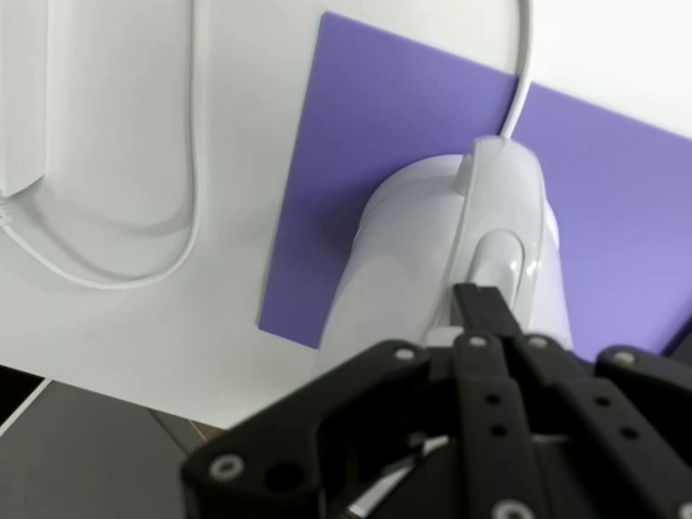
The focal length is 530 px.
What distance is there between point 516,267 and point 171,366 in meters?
0.411

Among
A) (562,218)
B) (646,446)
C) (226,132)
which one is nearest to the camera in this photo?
(646,446)

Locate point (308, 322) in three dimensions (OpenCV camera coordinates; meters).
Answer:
(-0.031, 0.052, 0.437)

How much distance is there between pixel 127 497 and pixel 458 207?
153.8 centimetres

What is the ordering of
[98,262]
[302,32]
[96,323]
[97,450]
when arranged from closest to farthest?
[302,32] → [98,262] → [96,323] → [97,450]

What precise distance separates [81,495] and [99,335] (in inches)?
42.61

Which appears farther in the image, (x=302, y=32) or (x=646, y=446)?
(x=302, y=32)

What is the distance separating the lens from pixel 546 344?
0.123 meters

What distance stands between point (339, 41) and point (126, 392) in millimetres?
412

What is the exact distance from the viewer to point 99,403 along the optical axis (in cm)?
148.2

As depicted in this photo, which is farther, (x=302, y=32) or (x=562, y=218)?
(x=562, y=218)

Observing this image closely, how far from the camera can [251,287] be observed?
0.432 meters

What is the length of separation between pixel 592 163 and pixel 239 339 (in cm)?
31.4

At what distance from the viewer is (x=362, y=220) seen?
348 mm

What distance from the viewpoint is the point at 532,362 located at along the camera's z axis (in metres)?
0.116

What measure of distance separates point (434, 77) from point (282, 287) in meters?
0.201

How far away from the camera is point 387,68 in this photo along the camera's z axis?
0.311 m

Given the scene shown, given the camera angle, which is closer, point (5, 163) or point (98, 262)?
point (5, 163)

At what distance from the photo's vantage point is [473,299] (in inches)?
5.97

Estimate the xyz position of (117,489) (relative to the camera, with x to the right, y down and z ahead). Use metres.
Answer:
(-0.608, 0.615, 1.457)

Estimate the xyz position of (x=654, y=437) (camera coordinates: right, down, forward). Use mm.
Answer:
(51, 30, 84)

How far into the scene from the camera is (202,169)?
380mm

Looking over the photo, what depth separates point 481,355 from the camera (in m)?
0.119
